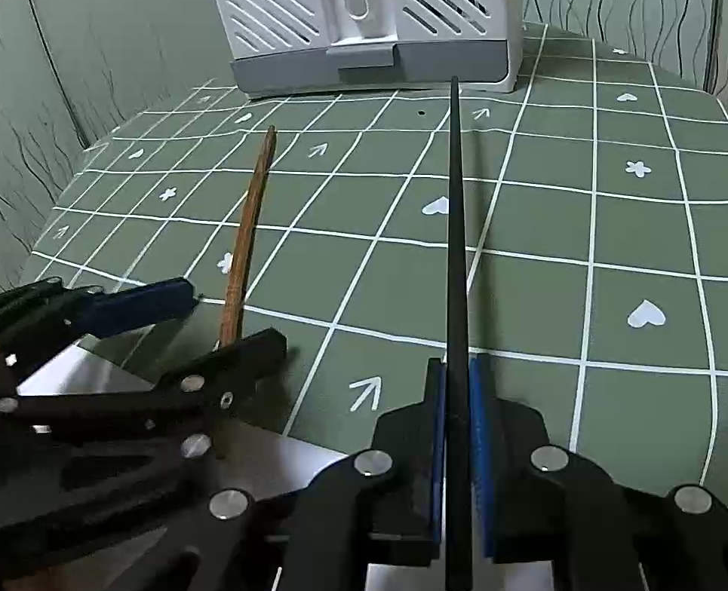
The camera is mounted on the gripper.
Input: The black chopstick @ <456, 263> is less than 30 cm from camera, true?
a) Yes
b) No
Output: a) Yes
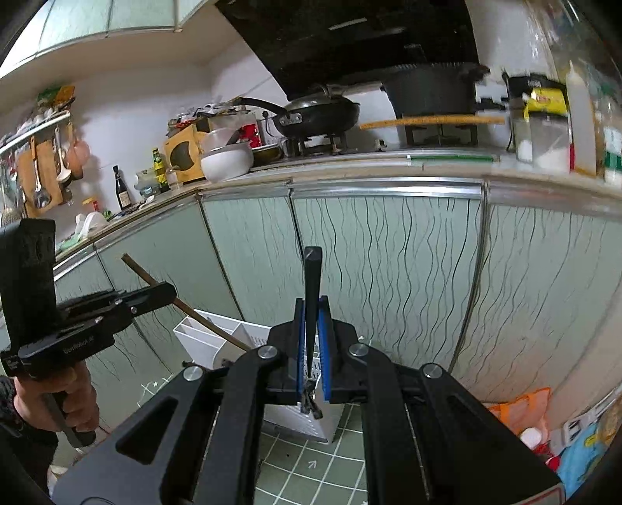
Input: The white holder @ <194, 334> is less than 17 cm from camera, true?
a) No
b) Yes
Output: a) No
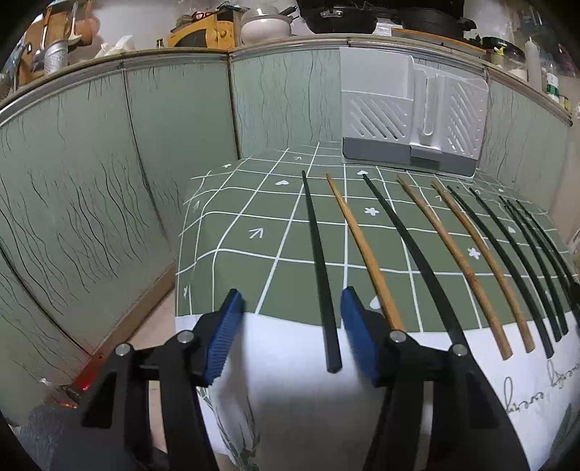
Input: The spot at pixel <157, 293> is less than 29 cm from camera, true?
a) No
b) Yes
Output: a) No
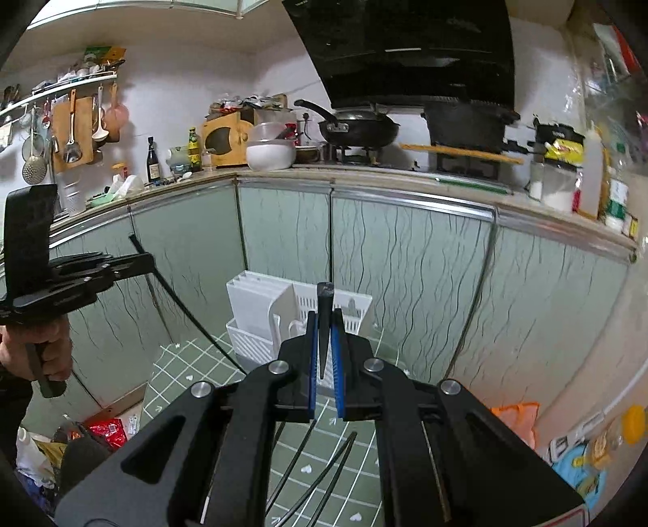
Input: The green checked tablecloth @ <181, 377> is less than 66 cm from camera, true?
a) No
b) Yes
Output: b) Yes
